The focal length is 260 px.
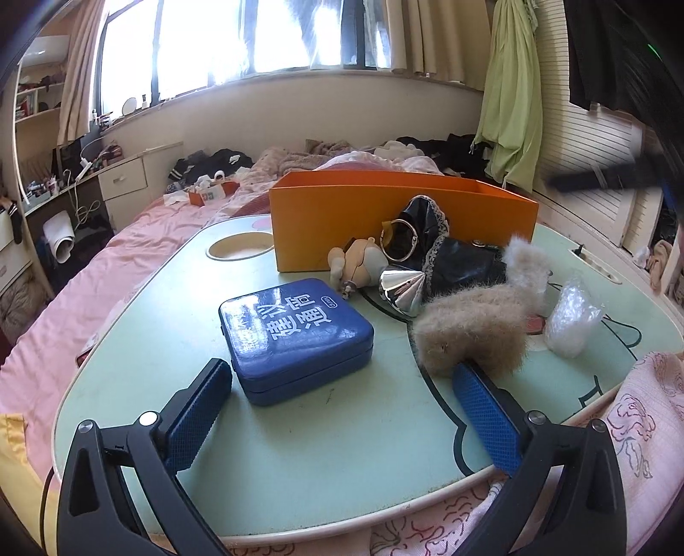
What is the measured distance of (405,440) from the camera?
0.288 feet

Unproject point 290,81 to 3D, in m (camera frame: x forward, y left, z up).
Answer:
(1.089, 0.271, 1.119)

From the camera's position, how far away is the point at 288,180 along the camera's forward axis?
0.880 feet

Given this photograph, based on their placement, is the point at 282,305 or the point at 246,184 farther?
the point at 246,184

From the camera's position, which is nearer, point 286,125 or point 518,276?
point 518,276

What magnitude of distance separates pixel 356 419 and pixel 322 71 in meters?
1.563

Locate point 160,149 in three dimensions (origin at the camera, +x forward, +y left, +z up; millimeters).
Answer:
(1024, 967, 739)

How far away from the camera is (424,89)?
111.8 cm

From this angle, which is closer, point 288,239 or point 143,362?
point 143,362

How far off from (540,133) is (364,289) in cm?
121.5

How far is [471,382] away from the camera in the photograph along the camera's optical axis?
8.8 cm

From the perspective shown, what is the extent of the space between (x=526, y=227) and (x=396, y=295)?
0.158 meters

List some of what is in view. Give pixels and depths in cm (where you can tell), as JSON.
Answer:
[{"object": "clear plastic packet", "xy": [572, 320]}, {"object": "orange box", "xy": [342, 230], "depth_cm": 19.9}, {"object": "blue case", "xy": [294, 338], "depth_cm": 10.9}, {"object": "pale green lap table", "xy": [342, 461], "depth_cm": 8.1}, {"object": "silver cone", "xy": [400, 290], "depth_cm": 14.9}, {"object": "small doll", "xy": [355, 260], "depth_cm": 16.6}]

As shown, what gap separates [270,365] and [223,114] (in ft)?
5.234

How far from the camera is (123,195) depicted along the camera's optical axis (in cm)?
97.6

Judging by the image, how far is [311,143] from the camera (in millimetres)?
1236

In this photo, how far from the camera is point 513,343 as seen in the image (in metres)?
0.091

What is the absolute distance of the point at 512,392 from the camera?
102 millimetres
